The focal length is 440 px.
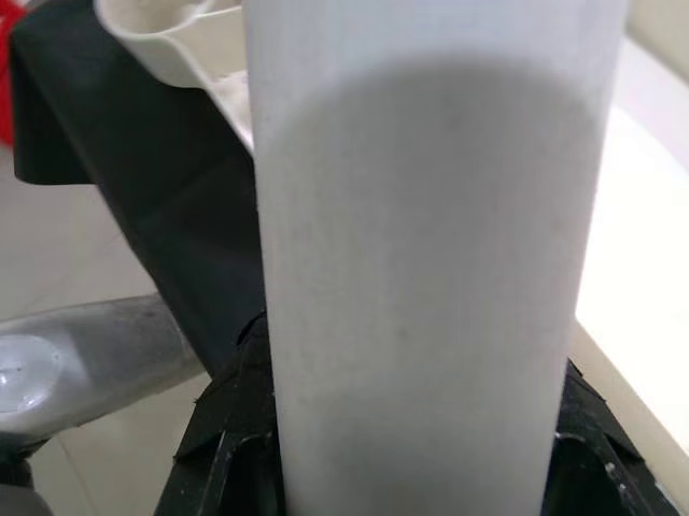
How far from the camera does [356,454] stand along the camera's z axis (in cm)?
5.4

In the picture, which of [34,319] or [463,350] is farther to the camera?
[34,319]

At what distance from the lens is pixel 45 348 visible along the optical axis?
0.318m

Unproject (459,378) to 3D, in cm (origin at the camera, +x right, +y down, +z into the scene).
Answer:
(1.3, 1.5, 5.1)

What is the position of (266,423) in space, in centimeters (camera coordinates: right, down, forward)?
(-1.1, 2.4, 6.2)

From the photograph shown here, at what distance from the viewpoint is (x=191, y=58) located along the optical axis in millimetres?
211

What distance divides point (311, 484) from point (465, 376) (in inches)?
1.00

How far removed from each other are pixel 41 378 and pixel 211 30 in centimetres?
26.8

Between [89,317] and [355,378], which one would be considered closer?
[355,378]

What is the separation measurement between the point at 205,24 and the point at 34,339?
0.262m

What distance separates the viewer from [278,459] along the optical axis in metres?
0.061

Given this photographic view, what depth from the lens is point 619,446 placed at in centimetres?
6.1

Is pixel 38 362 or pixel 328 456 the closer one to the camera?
pixel 328 456

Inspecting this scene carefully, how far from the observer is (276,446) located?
61 mm

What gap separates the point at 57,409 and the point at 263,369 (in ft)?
1.059

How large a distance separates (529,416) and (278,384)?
0.032m

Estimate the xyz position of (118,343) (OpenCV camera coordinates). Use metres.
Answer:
(-0.172, 0.069, 0.330)

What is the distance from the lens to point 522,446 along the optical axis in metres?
0.056

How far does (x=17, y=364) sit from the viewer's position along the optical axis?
0.310 m

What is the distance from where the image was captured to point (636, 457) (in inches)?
2.37
